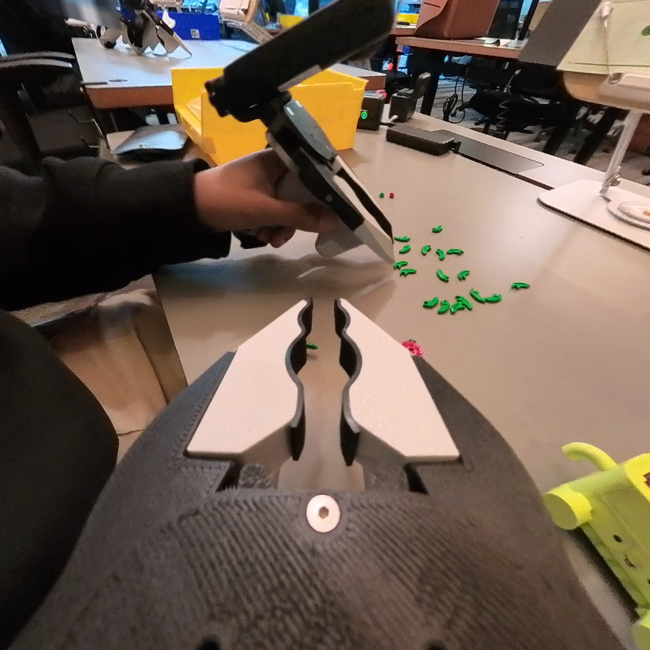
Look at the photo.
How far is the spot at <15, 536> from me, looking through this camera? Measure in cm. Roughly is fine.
11 cm
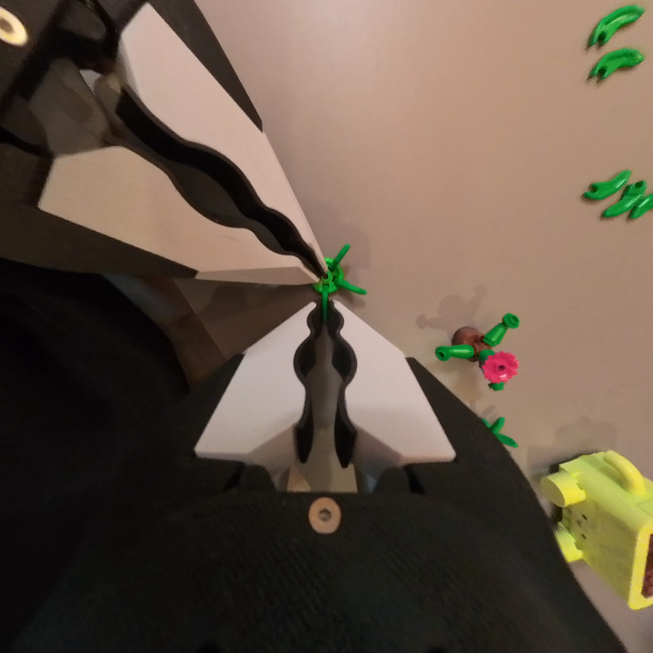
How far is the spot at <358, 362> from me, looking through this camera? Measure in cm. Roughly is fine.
9 cm
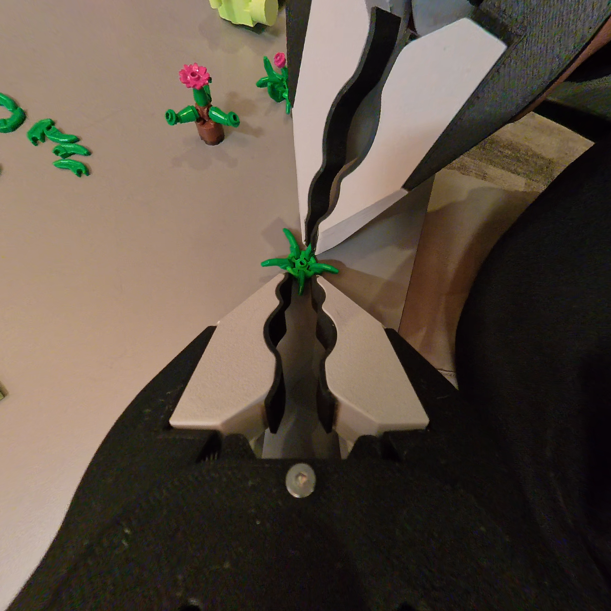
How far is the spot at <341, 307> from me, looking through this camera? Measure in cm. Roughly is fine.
11 cm
